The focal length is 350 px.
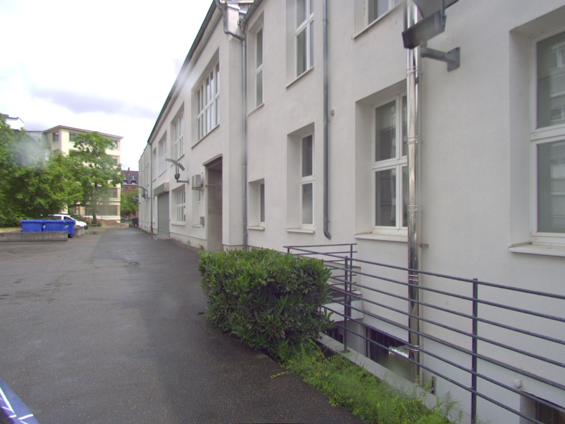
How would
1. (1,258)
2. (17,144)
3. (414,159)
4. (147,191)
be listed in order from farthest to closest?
(147,191) → (17,144) → (1,258) → (414,159)

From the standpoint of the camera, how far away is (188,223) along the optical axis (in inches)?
693

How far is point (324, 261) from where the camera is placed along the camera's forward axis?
753 centimetres

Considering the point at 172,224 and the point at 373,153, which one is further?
the point at 172,224

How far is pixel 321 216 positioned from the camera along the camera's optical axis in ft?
24.8

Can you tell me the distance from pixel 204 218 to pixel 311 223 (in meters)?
6.84

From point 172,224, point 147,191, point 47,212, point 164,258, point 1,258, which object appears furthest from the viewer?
point 147,191

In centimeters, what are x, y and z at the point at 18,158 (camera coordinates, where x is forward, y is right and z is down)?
(2737, -2082, -411)

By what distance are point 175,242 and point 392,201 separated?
14042 mm

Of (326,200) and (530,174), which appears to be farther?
(326,200)

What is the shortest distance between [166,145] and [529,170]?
2482 cm

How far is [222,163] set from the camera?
39.8 feet

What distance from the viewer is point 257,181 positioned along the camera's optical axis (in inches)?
458

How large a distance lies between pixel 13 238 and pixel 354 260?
20.6 m

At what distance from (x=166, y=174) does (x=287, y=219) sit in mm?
17628

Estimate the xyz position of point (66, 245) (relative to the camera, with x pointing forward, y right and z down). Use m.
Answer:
(18.53, -11.46, 1.70)

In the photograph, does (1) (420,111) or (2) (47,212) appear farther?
(2) (47,212)

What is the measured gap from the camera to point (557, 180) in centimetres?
445

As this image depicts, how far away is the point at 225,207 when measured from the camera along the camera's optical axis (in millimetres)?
11907

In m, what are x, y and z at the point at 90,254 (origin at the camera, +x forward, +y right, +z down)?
(13.69, -7.54, 1.63)

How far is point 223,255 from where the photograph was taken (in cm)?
1202

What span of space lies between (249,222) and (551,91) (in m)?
8.51

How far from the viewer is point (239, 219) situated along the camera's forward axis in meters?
11.6
